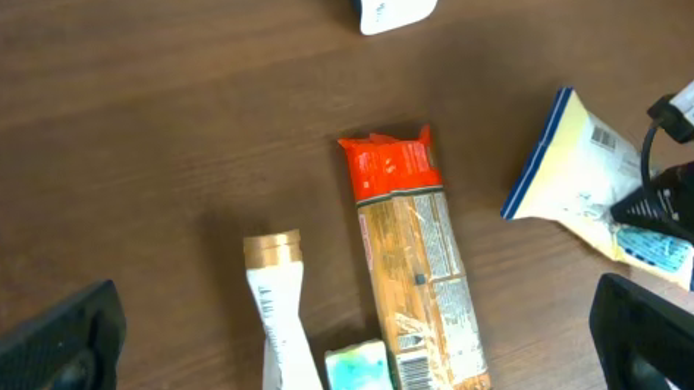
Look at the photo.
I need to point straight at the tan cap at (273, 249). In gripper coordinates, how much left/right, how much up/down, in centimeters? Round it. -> left: 7 centimeters; down: 18 centimeters
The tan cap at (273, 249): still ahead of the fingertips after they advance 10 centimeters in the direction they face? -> yep
